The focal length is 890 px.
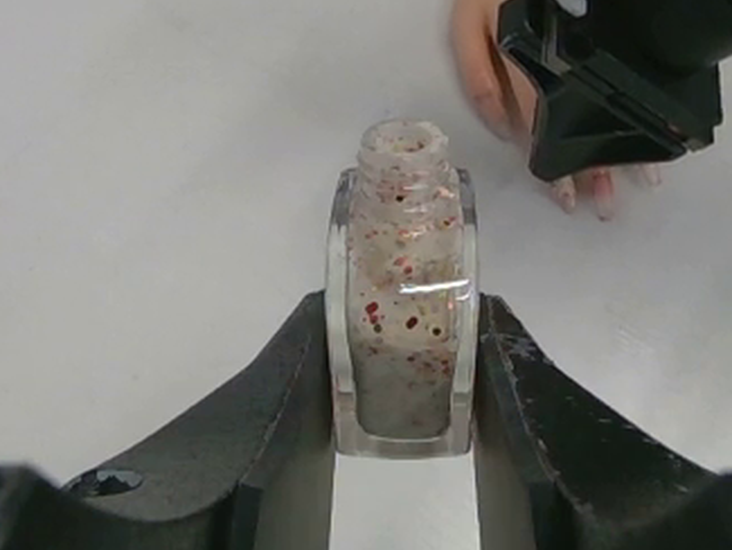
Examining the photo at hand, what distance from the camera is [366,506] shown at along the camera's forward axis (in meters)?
0.38

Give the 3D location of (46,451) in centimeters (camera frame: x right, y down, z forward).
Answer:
(-14.1, 7.8, 40.6)

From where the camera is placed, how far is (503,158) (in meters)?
0.45

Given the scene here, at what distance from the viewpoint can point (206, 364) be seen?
417 millimetres

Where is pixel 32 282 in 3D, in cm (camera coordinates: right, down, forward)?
(-16.3, 0.3, 44.4)

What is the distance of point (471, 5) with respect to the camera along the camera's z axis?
46.3 cm

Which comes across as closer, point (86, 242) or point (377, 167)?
point (377, 167)

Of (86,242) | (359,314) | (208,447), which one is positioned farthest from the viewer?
(86,242)

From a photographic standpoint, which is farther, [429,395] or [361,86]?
[361,86]

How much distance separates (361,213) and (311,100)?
1.209 ft

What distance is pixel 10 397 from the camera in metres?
0.42

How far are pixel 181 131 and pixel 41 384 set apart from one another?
0.15m

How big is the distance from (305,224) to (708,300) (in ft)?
0.65

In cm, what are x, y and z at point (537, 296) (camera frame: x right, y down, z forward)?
(8.1, 1.0, 41.7)

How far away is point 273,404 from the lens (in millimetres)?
98

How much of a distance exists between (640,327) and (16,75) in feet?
1.20

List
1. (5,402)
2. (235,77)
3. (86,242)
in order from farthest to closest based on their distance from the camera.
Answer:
(235,77)
(86,242)
(5,402)

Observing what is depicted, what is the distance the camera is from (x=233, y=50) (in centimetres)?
49.5

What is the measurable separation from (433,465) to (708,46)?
206mm

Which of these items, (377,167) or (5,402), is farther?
(5,402)

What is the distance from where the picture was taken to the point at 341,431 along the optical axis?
127 millimetres

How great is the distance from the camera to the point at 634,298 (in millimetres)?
412

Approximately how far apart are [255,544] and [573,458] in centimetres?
3.1
